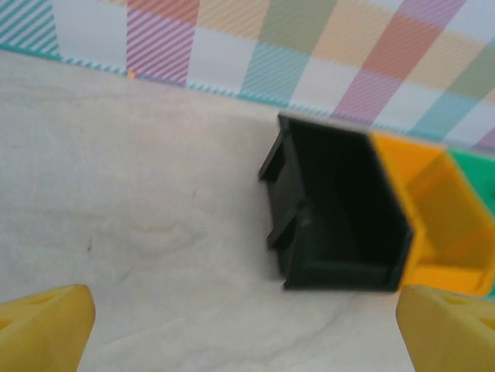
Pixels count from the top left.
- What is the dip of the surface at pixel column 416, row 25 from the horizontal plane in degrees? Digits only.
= 89
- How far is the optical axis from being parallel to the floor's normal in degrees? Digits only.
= 43
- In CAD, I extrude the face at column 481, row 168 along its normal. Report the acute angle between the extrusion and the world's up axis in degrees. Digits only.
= 82
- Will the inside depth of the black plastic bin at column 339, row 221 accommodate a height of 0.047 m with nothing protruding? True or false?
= true
